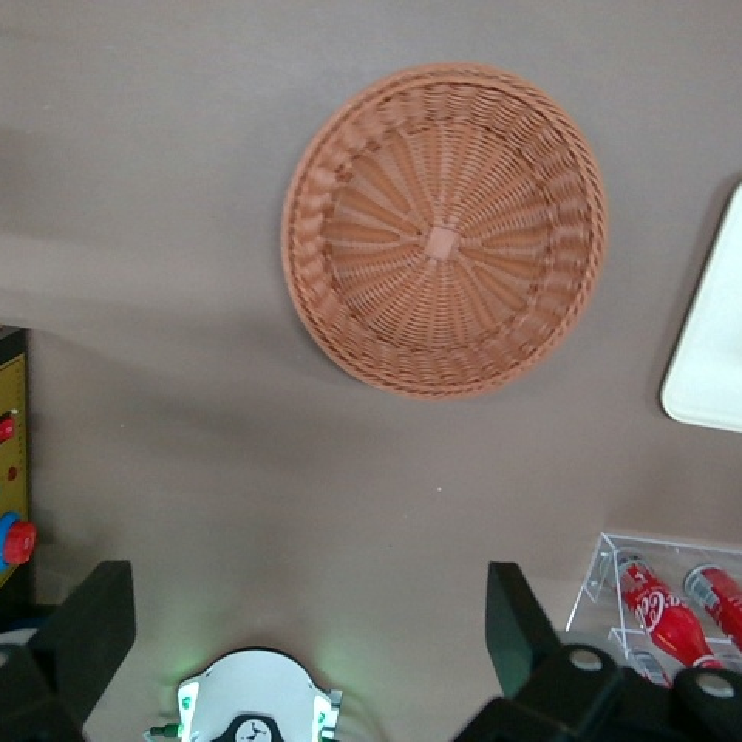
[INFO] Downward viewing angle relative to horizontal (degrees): 73 deg
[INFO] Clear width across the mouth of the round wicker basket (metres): 0.275m
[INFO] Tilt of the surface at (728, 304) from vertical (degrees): 89 deg
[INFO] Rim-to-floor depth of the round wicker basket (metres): 0.044m
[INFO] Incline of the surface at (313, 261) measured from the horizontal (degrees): 50 deg
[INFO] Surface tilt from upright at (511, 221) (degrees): 89 deg
